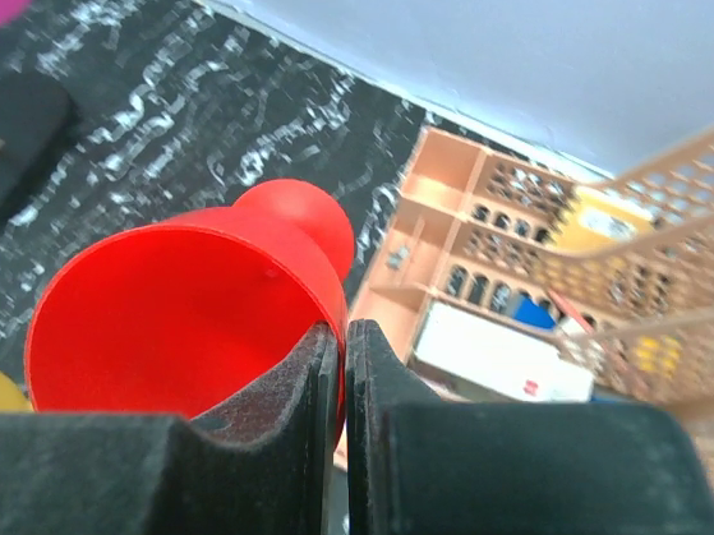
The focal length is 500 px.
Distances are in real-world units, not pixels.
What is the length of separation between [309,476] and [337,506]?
0.420 m

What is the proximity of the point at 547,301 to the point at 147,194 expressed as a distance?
45.7 cm

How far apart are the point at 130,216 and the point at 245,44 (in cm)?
27.3

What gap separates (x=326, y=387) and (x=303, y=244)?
54 millimetres

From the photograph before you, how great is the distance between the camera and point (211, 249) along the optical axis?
0.164 metres

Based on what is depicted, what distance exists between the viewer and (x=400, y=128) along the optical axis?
0.610 metres

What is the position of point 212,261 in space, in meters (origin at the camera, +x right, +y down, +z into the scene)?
(-0.048, -0.002, 0.169)

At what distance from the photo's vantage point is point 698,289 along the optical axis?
418mm

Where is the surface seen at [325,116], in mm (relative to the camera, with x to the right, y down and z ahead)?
(-39, -183, 615)

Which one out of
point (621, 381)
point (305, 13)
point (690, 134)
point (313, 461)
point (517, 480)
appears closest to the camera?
point (517, 480)

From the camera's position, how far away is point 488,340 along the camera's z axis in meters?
0.428

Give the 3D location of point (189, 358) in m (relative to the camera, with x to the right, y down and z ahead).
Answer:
(-0.059, 0.032, 0.179)

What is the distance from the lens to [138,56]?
0.645 m

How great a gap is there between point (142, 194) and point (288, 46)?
10.56 inches

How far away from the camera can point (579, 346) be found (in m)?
0.417

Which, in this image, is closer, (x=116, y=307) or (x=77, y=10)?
(x=116, y=307)

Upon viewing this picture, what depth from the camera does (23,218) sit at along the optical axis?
56.0 cm

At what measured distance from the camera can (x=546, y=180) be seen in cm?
49.7

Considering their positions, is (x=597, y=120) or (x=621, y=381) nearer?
(x=621, y=381)

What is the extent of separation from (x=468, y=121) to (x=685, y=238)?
0.322 metres

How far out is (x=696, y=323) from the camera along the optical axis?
305 mm

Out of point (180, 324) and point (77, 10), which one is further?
point (77, 10)

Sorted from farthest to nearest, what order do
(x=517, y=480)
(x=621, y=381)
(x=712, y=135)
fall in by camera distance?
(x=621, y=381), (x=712, y=135), (x=517, y=480)
